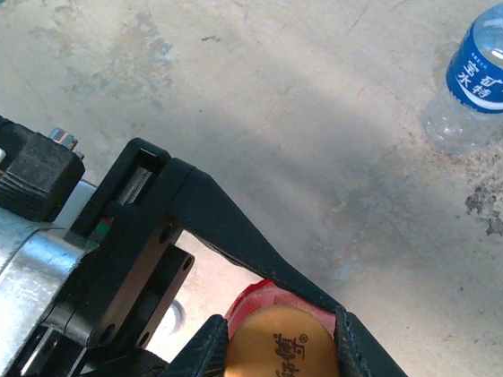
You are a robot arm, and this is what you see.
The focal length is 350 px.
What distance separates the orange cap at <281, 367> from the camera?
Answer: 0.088 metres.
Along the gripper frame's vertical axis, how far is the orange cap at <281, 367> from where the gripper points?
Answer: Down: 0.002 metres.
